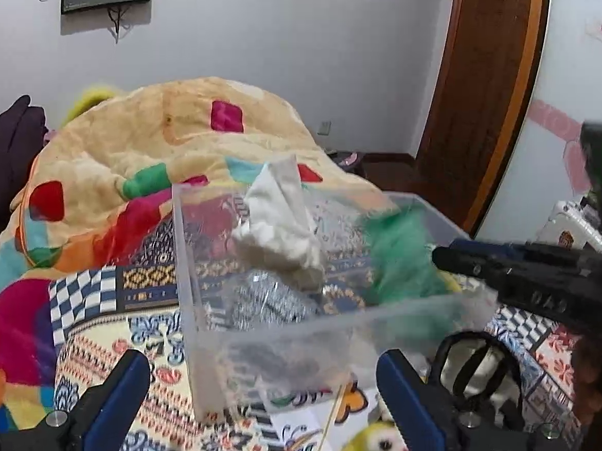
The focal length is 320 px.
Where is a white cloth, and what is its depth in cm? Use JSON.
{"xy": [276, 239], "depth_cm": 22.6}
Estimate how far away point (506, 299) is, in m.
0.125
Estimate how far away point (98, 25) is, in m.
0.944
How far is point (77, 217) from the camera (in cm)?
53.3
